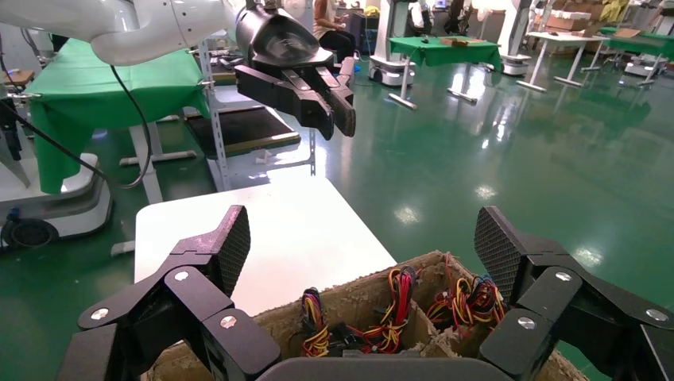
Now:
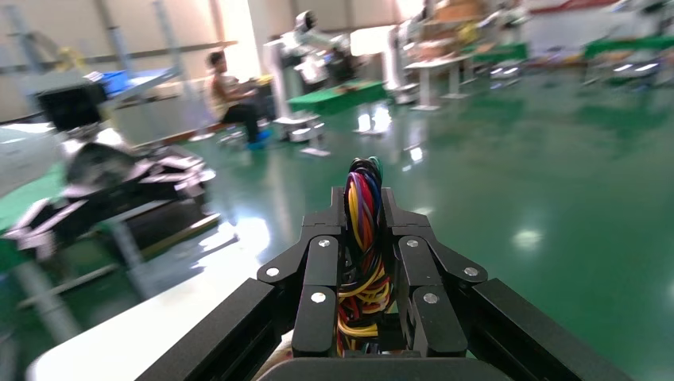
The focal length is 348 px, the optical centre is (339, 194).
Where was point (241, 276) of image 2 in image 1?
[319, 196]
